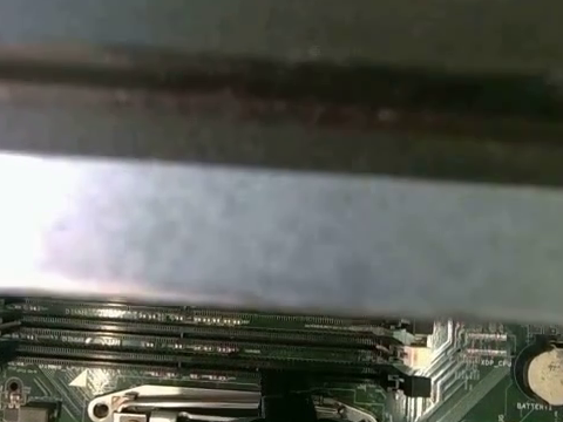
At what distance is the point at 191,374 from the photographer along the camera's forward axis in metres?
0.163

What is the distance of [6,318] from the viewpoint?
6.06 inches

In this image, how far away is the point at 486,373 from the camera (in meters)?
0.172

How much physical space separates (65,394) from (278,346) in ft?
0.255

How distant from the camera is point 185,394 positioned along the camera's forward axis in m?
0.161

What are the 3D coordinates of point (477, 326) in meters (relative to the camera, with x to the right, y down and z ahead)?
(0.072, 0.042, 0.174)

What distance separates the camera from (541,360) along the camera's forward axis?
6.65 inches

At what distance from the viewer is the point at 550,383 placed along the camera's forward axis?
168mm

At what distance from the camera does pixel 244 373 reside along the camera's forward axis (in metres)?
0.164

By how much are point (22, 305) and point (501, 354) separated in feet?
0.568

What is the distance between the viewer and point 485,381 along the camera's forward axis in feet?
0.564

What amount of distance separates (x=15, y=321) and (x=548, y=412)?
0.194 meters

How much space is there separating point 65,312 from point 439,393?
0.138m

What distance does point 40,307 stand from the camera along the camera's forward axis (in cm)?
15.9

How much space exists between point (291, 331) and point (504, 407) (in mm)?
83

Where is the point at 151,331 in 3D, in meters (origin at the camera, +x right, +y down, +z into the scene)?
(-0.046, 0.043, 0.163)

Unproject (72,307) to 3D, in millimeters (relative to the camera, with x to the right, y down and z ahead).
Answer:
(-73, 34, 157)

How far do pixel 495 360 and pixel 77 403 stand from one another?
0.152 m
